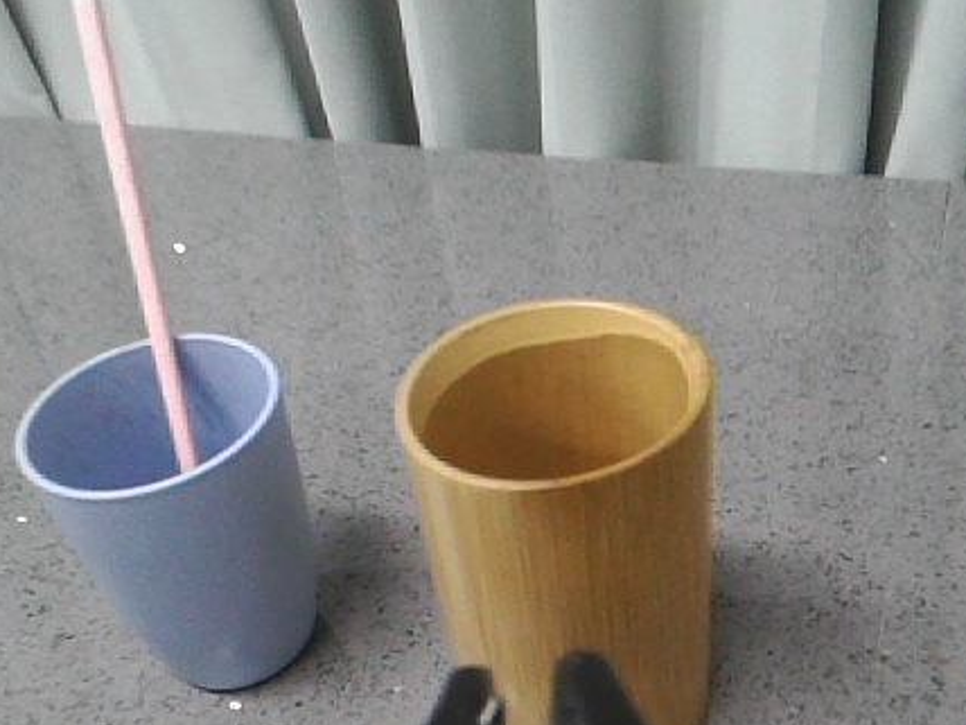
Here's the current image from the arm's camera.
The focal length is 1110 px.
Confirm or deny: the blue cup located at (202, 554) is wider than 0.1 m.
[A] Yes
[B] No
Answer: [B]
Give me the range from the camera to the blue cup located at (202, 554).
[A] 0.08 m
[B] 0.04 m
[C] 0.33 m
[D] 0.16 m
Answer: [C]
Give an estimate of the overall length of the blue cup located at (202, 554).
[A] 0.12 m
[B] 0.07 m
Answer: [A]
